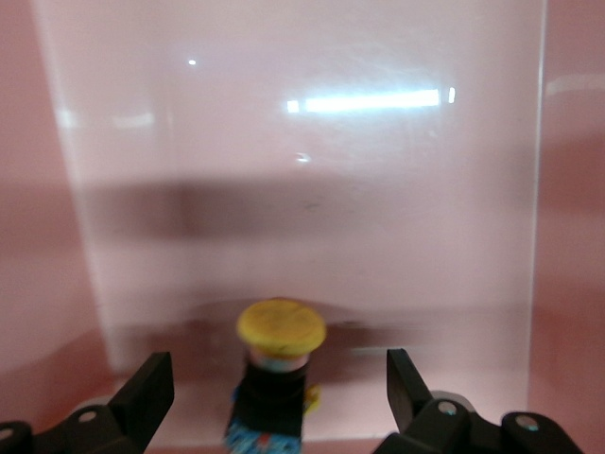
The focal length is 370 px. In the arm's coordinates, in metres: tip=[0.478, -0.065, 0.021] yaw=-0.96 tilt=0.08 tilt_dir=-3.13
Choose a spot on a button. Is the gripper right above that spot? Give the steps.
Button: pixel (280, 369)
Spot straight below the gripper: (280, 361)
Gap right in the image ≈ 0.000 m
Gap up in the image ≈ -0.001 m
Image right, in the arm's axes = (cos(yaw), sin(yaw)) = (cos(-0.96), sin(-0.96)) = (0.574, -0.819)
Image up, in the arm's axes = (-sin(yaw), cos(yaw)) = (0.819, 0.574)
Move = gap right * image right + gap up * image up = 0.000 * (0.574, -0.819) + (-0.001) * (0.819, 0.574) = (-0.001, -0.001) m
Target = tip + move = (0.478, -0.065) + (-0.001, -0.001) = (0.477, -0.066) m
Distance to move = sqrt((-0.001)^2 + (-0.001)^2) = 0.001 m
Lined up (within 0.02 m)? 0.001 < 0.02, so yes
